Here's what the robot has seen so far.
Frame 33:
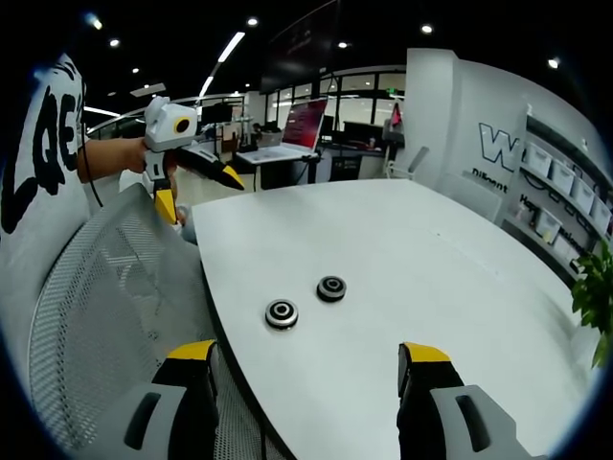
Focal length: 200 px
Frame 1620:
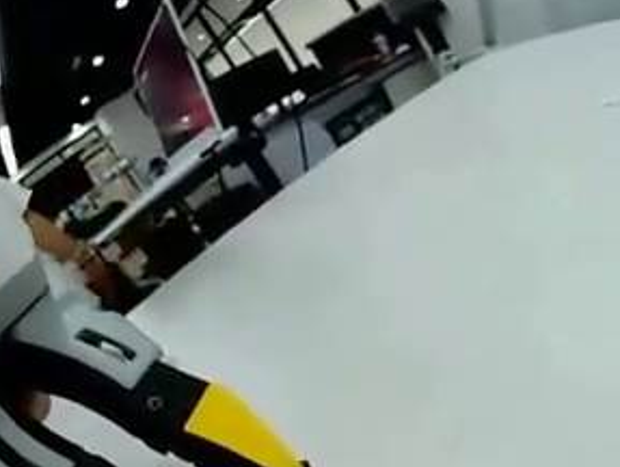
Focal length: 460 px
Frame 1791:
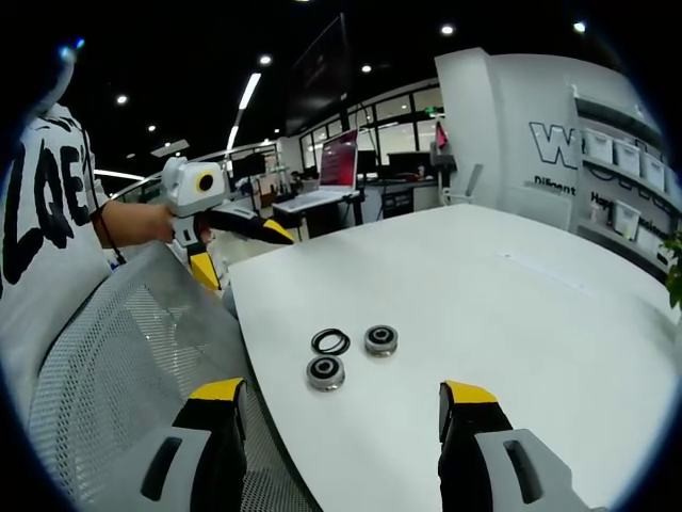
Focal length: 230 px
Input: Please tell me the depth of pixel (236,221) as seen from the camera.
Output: 10.8 inches
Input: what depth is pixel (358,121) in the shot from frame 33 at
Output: 126.5 inches
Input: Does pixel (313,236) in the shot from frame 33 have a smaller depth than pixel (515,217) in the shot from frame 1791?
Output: Yes
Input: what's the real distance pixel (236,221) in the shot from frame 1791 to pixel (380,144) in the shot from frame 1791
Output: 164.4 inches
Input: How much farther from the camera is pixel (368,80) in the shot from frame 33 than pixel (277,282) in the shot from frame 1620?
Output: 90.9 inches
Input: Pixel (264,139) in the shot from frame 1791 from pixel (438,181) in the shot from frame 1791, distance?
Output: 161.1 inches
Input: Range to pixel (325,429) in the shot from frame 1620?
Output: 7.3 inches
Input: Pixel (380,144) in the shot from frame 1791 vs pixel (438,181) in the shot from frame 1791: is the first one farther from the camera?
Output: Yes
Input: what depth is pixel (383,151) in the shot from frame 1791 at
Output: 145.1 inches
